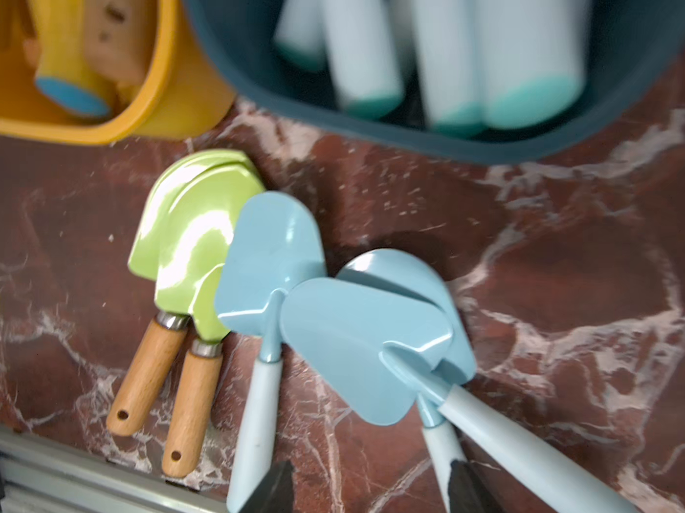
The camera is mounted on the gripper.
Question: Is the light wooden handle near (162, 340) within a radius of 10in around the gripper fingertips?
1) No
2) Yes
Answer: 2

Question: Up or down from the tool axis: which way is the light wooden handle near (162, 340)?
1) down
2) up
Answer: 1

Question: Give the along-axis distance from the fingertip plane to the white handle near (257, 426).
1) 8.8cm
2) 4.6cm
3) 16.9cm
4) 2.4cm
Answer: 1

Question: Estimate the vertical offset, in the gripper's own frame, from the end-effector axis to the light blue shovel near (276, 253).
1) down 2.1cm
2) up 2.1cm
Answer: 2

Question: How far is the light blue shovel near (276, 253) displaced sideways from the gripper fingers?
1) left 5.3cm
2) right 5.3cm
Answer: 1

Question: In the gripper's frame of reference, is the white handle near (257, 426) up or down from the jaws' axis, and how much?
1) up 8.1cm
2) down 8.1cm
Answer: 2

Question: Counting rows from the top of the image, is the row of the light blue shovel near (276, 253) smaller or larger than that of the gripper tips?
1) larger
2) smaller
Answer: 2

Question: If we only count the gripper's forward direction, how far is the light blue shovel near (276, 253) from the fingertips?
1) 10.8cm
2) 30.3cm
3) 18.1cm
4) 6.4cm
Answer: 1

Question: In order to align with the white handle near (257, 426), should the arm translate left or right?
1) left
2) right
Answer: 1

